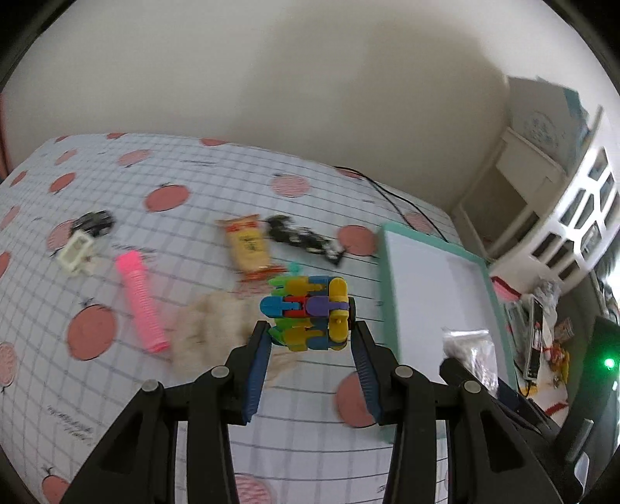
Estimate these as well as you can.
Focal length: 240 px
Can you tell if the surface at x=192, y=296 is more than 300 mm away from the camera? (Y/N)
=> N
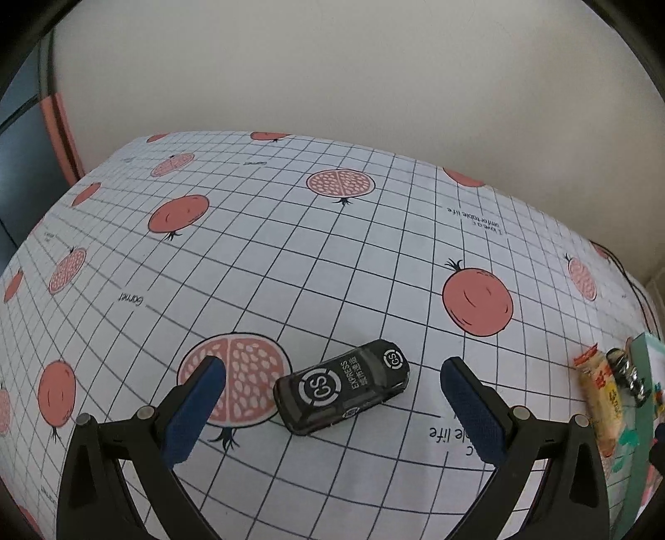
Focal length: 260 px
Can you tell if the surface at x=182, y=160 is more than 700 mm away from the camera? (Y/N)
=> N
